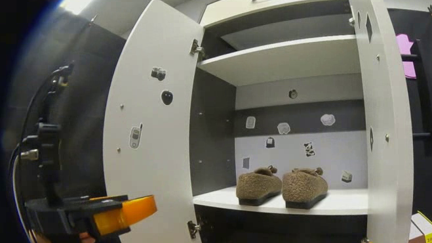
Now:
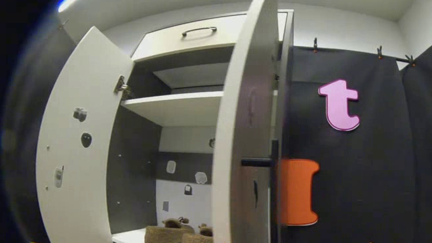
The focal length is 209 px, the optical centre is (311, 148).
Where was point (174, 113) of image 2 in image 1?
[250, 69]
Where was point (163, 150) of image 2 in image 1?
[240, 108]
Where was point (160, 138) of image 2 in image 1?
[236, 98]
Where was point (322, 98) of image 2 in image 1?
hidden
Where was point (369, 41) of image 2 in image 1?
[416, 1]
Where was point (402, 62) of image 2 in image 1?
out of view
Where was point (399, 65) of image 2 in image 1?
out of view
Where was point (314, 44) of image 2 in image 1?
hidden
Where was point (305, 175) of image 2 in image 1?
hidden
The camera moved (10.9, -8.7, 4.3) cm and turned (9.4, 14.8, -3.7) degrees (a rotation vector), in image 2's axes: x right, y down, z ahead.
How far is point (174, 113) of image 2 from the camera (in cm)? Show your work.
Same point in image 1: (250, 69)
Lens distortion: too large to triangulate
Estimated depth ≈ 54.4 cm
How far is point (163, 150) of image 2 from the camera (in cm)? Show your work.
Same point in image 1: (240, 108)
Lens distortion: too large to triangulate
Estimated depth ≈ 67.7 cm
